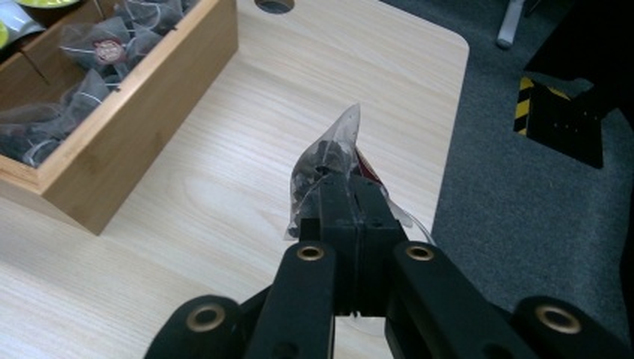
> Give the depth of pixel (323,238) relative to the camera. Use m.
0.081 m
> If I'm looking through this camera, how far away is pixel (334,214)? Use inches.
3.4 in
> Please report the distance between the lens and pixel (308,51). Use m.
0.371 m
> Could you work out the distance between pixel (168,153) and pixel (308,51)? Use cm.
19.4 cm
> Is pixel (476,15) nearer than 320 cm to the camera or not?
yes
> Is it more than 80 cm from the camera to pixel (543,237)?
yes
